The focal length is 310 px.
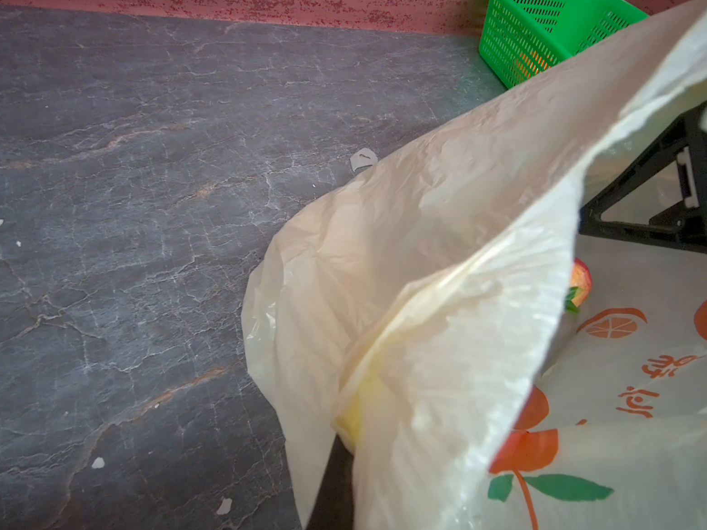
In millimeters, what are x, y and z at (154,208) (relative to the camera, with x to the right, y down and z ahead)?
(-184, -49, 284)

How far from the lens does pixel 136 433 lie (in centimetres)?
19.7

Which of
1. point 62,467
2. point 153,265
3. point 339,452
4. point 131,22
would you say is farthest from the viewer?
point 131,22

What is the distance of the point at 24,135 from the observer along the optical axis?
0.305m

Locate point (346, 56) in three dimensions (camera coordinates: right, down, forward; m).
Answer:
(-0.010, -0.307, 0.480)

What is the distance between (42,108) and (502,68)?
0.617 meters

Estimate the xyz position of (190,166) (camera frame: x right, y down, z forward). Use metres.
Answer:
(-0.168, -0.095, 0.316)

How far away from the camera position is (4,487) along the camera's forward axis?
175 mm

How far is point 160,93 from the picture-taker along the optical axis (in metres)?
0.368

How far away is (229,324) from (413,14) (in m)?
0.611

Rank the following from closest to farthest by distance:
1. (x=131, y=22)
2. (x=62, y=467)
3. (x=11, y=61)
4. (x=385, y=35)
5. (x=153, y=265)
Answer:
(x=62, y=467)
(x=153, y=265)
(x=11, y=61)
(x=131, y=22)
(x=385, y=35)

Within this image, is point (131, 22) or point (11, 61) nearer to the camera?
point (11, 61)

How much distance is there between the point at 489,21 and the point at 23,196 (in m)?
0.641

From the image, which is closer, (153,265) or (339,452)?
(339,452)

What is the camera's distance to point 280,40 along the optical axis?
1.558ft

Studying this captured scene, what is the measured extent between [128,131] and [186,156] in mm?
73

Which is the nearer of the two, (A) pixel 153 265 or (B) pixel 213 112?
(A) pixel 153 265

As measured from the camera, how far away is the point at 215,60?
1.383 ft

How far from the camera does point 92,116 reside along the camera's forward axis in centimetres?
33.3

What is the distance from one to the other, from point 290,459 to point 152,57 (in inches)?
18.96

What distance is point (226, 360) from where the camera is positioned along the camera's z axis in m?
0.226

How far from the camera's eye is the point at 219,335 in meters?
0.235

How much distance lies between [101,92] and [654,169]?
1.673 feet
